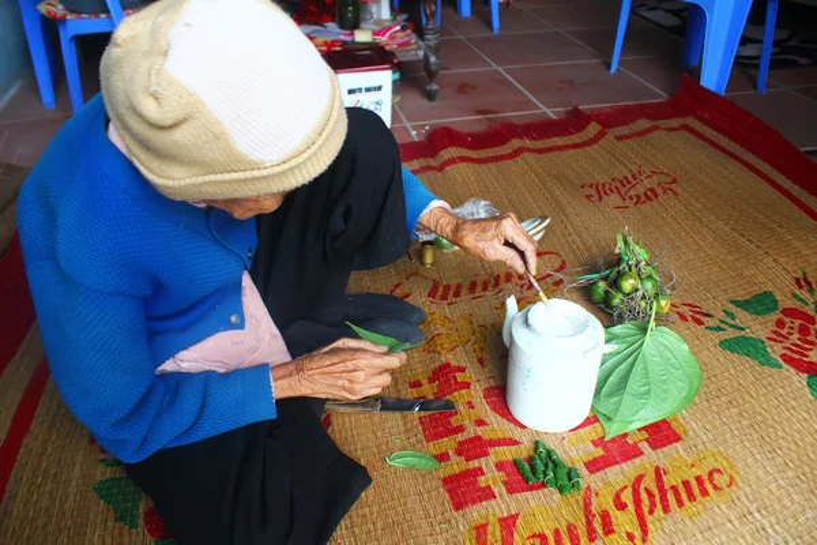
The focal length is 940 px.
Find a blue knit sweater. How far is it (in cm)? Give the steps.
Location: (136, 293)
Opposite edges: (67, 126), (202, 436)
Apparent size = √((202 − 67)² + (436 − 126)²) = 338 px
Real size ≈ 36.2 cm
Distance from the camera = focal length × real size ÷ apparent size = 940 × 36.2 ÷ 338 = 100.7 cm
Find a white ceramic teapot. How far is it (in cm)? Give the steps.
Location: (552, 363)
Opposite edges: (552, 299), (552, 432)
Apparent size = 432 − 299 = 133 px
Real size ≈ 16.2 cm
Distance from the camera = focal length × real size ÷ apparent size = 940 × 16.2 ÷ 133 = 114.5 cm
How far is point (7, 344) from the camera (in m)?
1.40
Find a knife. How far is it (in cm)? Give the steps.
Location: (391, 405)
Opposite edges: (327, 406), (455, 406)
Apparent size = 455 − 327 = 128 px
Real size ≈ 17.1 cm
Distance from the camera = focal length × real size ÷ apparent size = 940 × 17.1 ÷ 128 = 125.6 cm
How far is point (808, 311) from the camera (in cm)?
140.0
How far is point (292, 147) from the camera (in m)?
0.90
